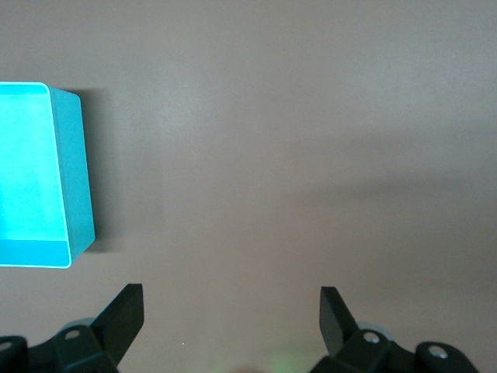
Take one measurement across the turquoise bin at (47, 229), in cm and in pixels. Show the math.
Real size ≈ 32.1 cm
Edges: (47, 85), (47, 266)
Size in the image = 266 - 85 = 181 px
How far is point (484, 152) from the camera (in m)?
0.567
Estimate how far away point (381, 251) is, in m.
0.617
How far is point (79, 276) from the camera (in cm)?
65.7
